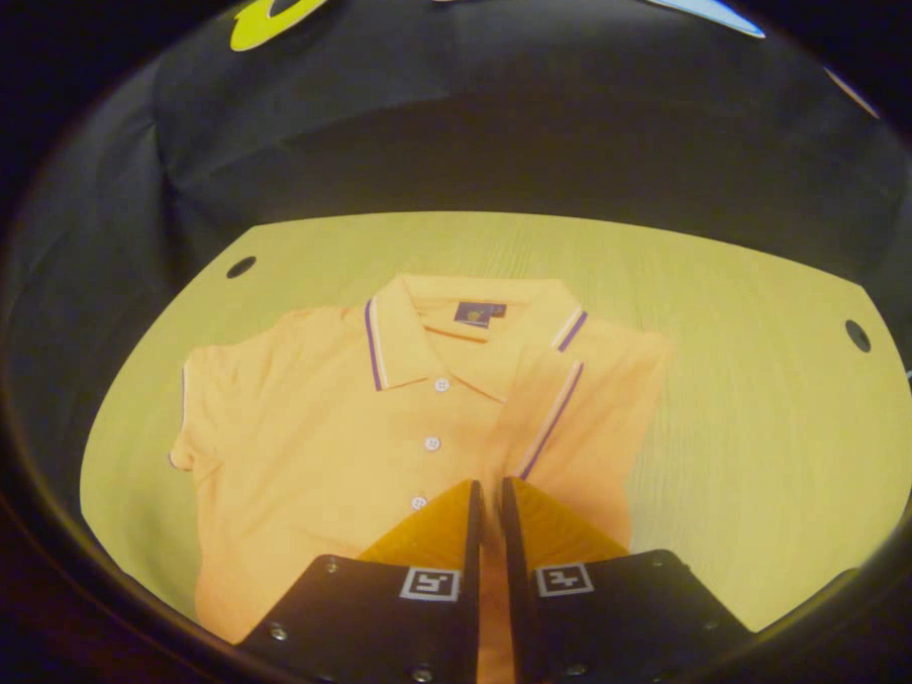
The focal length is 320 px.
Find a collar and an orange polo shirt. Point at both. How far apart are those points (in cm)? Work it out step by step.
Collar: at (405, 359), depth ~ 22.7 cm
Orange polo shirt: at (445, 384), depth ~ 21.1 cm
Offset in the image plane ~ 3.6 cm
Depth offset = 22.7 - 21.1 = 1.6 cm
Distance = sqrt(offset in the image plane**2 + depth offset**2) = sqrt(3.6**2 + 1.6**2) = 3.9 cm
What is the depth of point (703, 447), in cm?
16.3
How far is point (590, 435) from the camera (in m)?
0.17
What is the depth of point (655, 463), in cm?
16.1
